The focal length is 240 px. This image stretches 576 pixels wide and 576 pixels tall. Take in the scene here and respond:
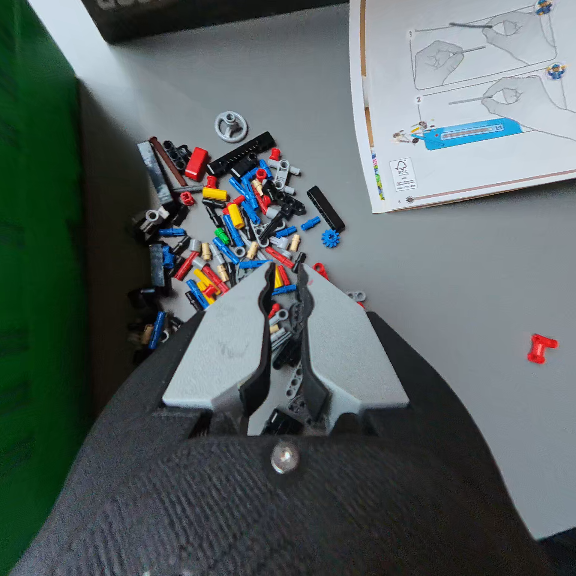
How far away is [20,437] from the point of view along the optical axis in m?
0.102

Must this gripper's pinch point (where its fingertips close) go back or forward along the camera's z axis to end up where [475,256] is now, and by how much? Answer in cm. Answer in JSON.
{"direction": "forward", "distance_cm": 5.0}

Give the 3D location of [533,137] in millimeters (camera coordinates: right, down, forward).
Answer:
(188, -115, 185)

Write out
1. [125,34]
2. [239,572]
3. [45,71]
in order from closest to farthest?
[239,572], [45,71], [125,34]

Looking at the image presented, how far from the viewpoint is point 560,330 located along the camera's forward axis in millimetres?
208

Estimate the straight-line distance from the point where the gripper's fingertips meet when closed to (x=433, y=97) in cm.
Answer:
18.5

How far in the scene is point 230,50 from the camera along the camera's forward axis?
18.7 centimetres

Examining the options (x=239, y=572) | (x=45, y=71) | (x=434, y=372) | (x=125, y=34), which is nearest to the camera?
(x=239, y=572)

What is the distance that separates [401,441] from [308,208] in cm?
16.3

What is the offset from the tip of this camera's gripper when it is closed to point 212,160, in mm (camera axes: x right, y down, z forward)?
(-56, -80, 28)

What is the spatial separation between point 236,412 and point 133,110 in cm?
21.8

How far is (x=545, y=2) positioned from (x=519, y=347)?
0.270 m

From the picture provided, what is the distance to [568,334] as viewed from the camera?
20.9 centimetres

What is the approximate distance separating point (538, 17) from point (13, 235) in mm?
374

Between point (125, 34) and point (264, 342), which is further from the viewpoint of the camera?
point (125, 34)

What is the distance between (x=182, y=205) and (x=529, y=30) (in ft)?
0.976

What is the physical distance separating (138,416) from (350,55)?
0.259m

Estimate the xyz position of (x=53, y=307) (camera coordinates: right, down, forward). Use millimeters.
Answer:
(-124, 10, 128)

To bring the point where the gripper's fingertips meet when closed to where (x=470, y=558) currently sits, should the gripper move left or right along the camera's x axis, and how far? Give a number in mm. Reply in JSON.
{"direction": "right", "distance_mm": 29}

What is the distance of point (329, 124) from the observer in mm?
193

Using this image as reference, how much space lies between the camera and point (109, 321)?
163 mm

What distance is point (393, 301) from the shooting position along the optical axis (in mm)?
191

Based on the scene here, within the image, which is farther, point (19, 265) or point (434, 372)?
point (19, 265)

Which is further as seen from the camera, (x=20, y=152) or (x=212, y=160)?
(x=212, y=160)

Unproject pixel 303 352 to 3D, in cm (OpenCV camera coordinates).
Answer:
(0.5, 2.1, 7.9)

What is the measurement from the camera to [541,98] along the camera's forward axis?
0.609 ft

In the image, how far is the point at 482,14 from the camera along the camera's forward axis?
0.192 metres
